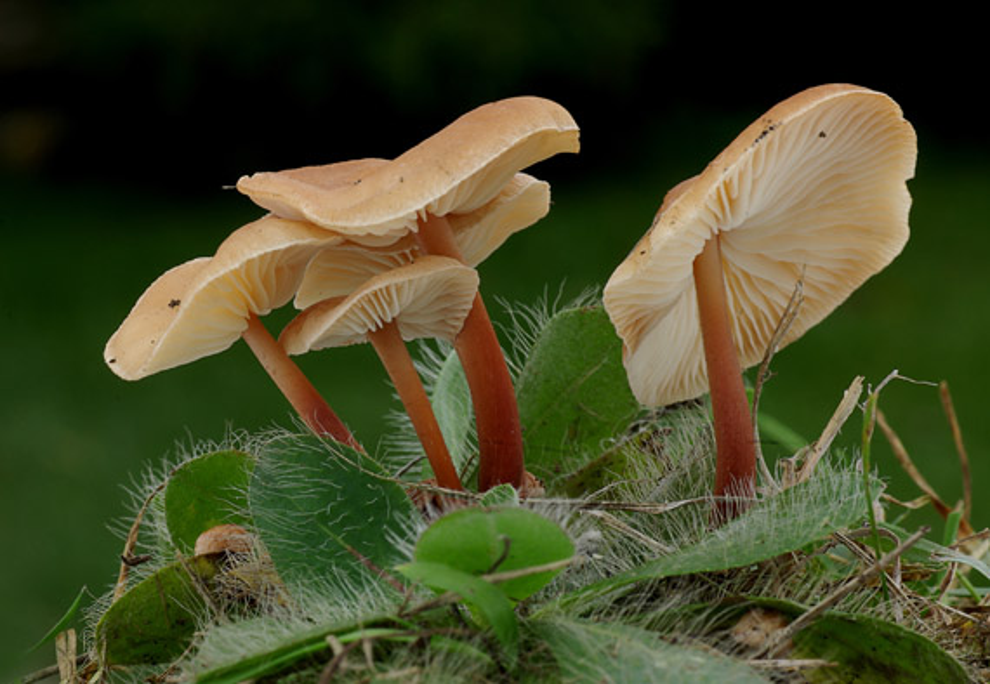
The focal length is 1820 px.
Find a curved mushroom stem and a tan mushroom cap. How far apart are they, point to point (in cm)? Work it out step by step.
Curved mushroom stem: pixel (725, 389), depth ≈ 20.5 cm
Tan mushroom cap: pixel (426, 174), depth ≈ 18.7 cm
Gap across the image ≈ 4.0 cm
Depth gap = 20.5 − 18.7 = 1.8 cm
Straight-line distance = √(gap across the image² + depth gap²) = √(4.0² + 1.8²) = 4.4 cm
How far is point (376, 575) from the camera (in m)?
0.19
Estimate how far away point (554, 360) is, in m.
0.23
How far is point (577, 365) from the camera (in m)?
0.23
